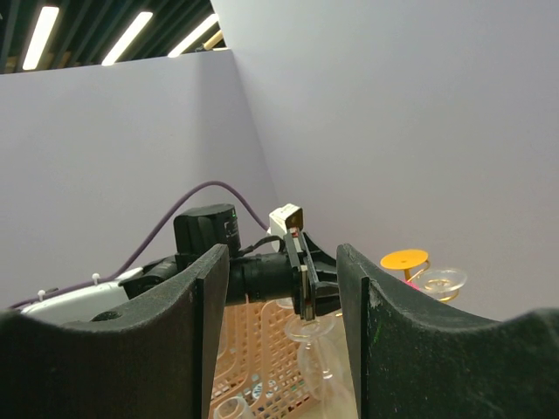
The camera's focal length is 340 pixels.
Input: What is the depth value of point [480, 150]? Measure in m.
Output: Close to 0.697 metres.
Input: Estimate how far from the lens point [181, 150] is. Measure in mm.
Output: 996 millimetres from the camera.
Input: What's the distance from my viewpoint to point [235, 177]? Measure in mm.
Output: Around 1100 millimetres.
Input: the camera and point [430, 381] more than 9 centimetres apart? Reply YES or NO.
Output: NO
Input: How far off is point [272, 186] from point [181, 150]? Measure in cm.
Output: My estimate is 33.2 centimetres.
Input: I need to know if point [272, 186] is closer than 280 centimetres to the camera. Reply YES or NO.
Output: YES
